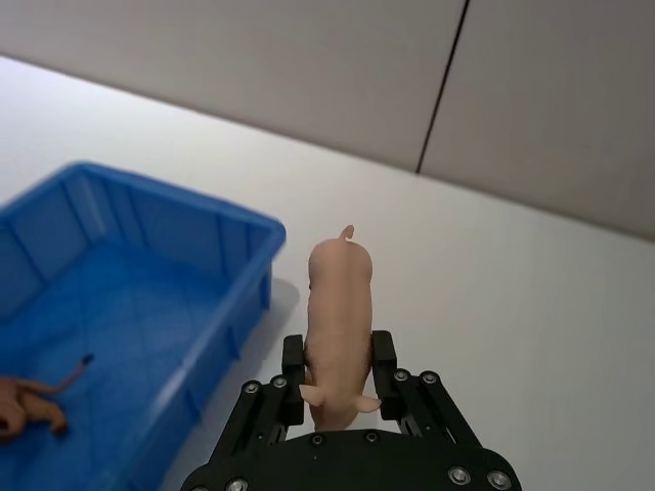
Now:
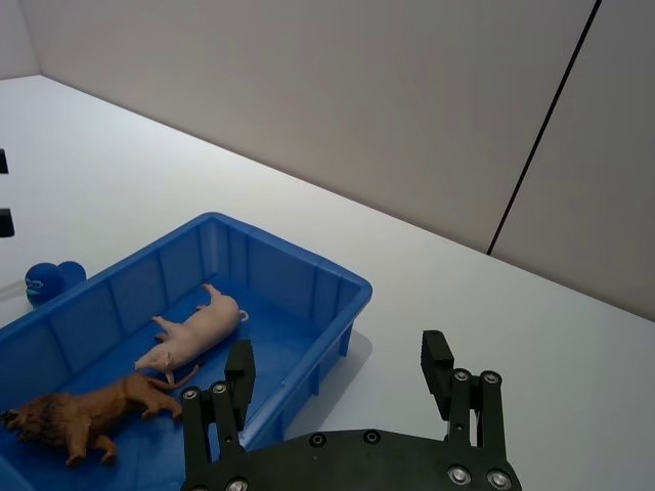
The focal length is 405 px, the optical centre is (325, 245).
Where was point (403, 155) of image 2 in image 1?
[313, 71]
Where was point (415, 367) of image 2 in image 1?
hidden
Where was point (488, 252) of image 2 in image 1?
[417, 169]
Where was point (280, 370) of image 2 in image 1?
[194, 338]
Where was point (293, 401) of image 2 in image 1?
[205, 375]
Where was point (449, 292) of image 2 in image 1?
[378, 219]
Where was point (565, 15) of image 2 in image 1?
out of view
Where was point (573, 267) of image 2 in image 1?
[502, 176]
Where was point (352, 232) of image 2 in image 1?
[266, 167]
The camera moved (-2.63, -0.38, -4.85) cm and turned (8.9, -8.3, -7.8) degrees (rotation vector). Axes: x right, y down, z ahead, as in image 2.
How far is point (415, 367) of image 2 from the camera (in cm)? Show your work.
In image 1: hidden, so can't triangulate
Depth by eye ≈ 35.3 cm
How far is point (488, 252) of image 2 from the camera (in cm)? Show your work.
In image 1: (417, 169)
Lens distortion: small
Corrected for the turn = (417, 169) rotated by (-8.9, 8.3, 7.8) degrees = (485, 248)
Parallax in y = 248 - 252 = -4 px, too small to triangulate
Depth by eye ≈ 50.7 cm
